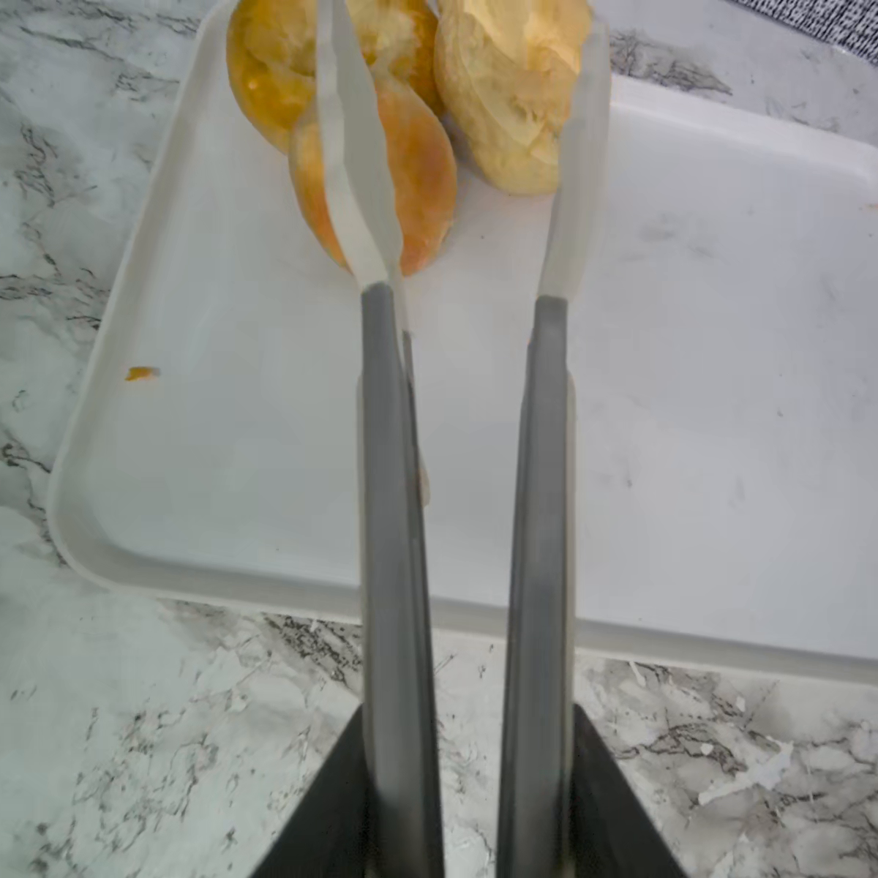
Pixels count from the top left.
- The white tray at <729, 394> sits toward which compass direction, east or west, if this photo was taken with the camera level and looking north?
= east
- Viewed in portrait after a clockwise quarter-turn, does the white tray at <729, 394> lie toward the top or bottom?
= bottom
